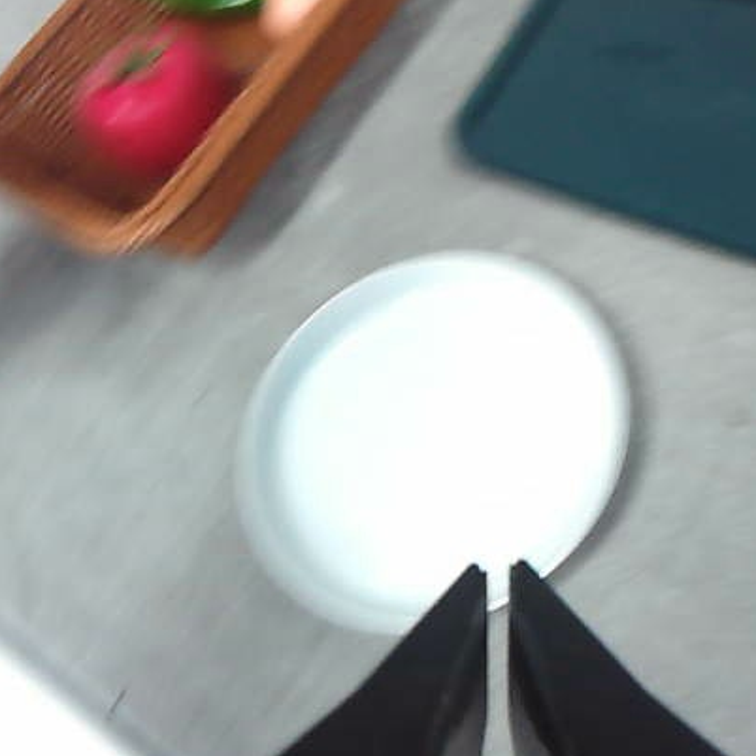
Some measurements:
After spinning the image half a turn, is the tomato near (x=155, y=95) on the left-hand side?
No
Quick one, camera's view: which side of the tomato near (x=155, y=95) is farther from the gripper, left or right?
Left
